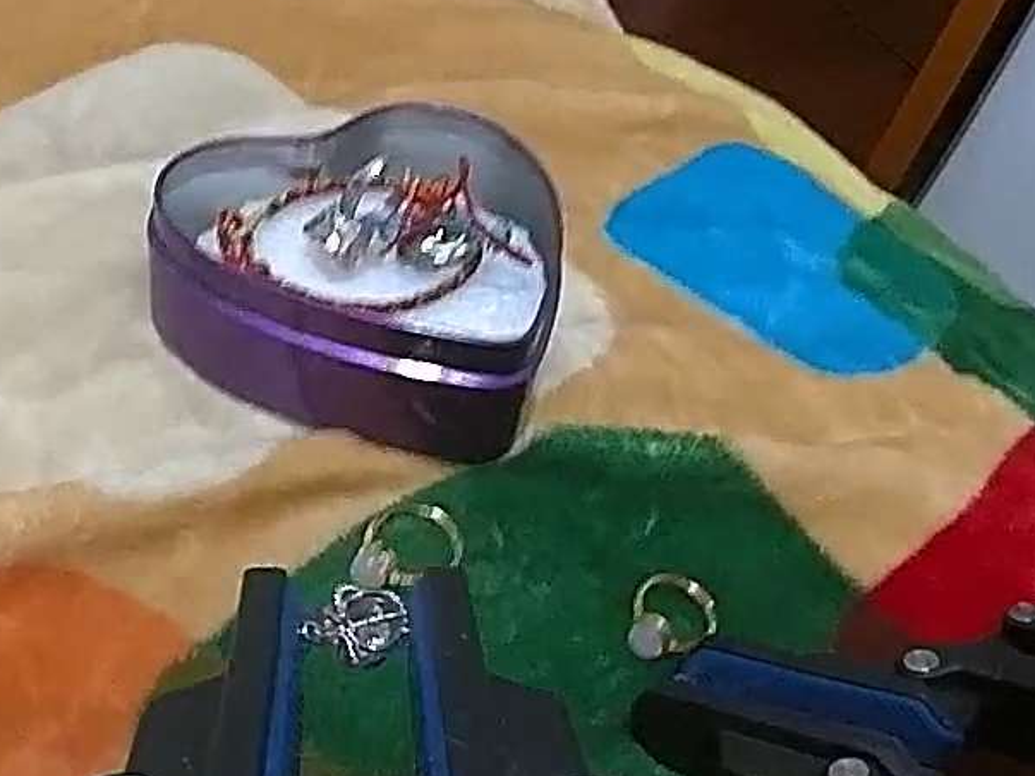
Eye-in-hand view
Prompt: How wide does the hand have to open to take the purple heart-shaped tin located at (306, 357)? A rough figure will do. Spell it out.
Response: ten centimetres

